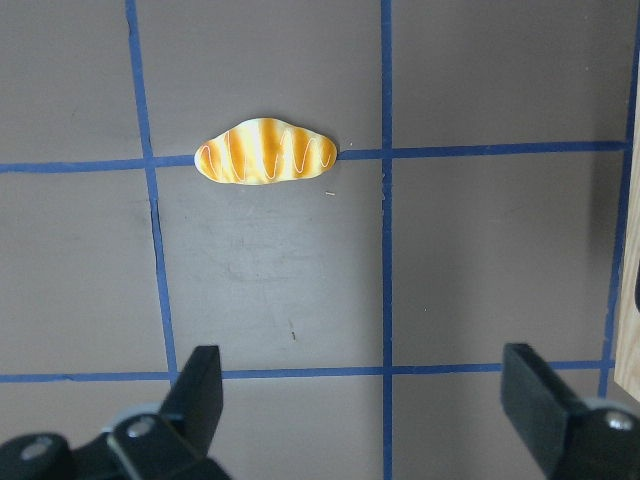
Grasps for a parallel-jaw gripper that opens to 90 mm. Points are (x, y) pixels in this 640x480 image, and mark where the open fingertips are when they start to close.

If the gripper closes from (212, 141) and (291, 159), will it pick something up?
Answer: No

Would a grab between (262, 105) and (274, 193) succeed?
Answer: Yes

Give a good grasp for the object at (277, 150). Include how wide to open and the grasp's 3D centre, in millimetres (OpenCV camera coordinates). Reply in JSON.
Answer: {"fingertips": [[265, 107], [269, 192]], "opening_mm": 82, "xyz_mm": [-59, -85, 457]}

